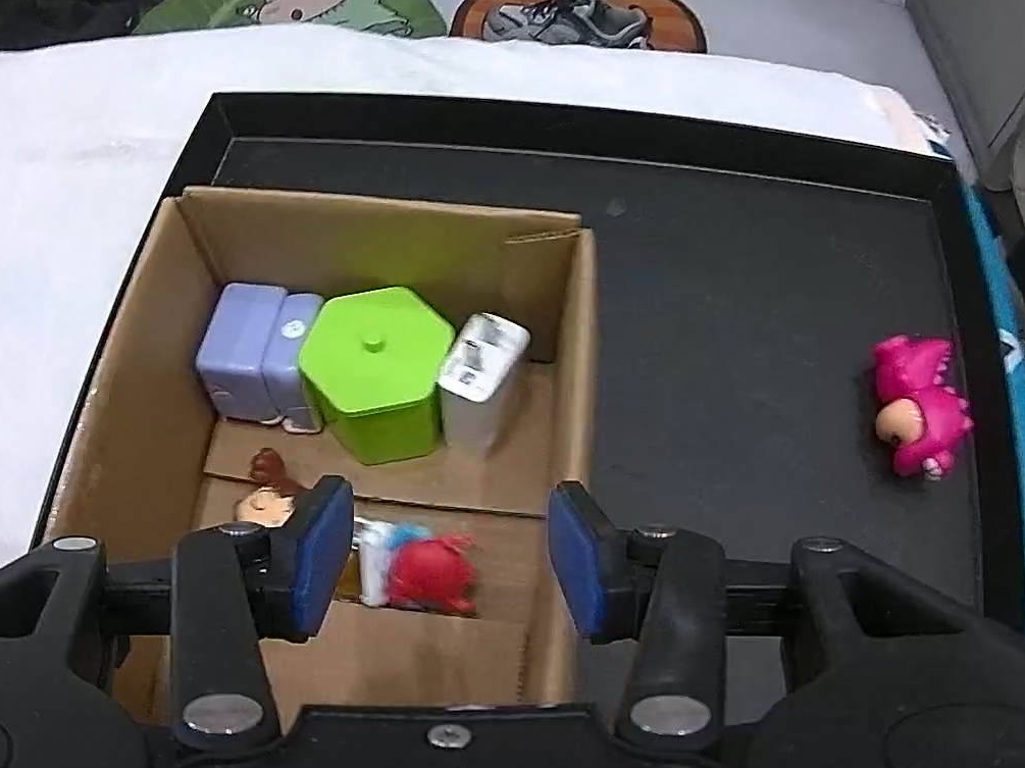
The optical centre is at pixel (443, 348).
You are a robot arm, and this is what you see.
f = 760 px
### What are the camera-frame x, y, z coordinates of the red toy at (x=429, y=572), in inches? The axes are x right, y down, z forward.
-0.2, 3.6, 10.3

